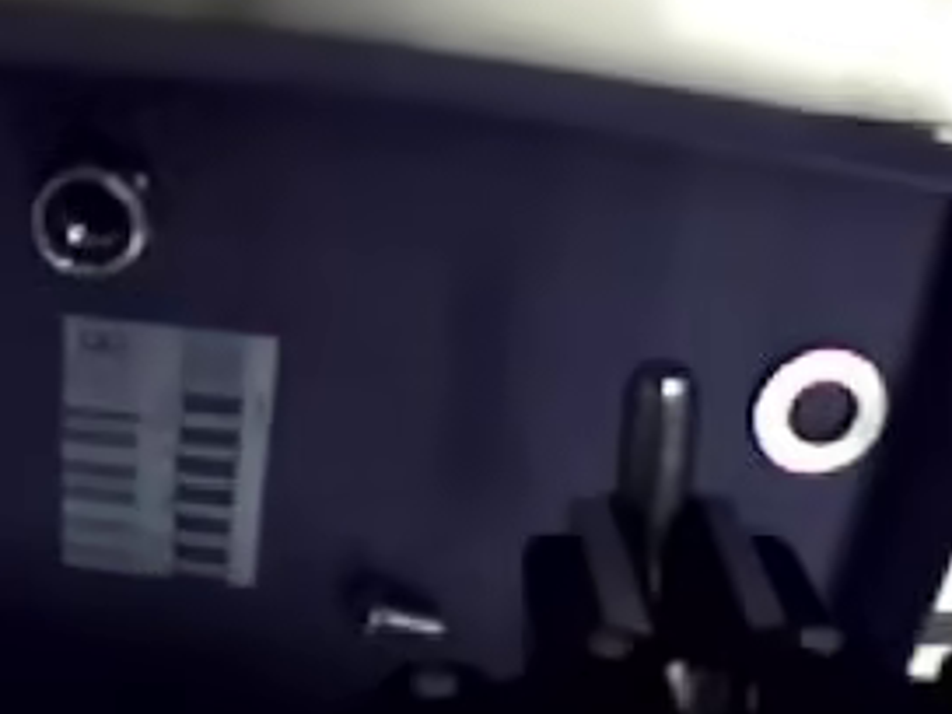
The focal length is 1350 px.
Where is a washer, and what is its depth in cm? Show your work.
Pixel: (827, 365)
Opposite edges: (773, 460), (869, 363)
Apparent span = sqrt((869 - 773)^2 + (460 - 363)^2) = 136 px
Physical span: about 2.4 cm
Depth = focal length * physical span / apparent span = 1350 * 2.4 / 136 = 23.8 cm
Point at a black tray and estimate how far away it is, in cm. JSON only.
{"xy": [460, 232], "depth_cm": 21.2}
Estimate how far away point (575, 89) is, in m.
0.191
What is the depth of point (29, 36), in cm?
17.9
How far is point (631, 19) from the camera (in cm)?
20.2
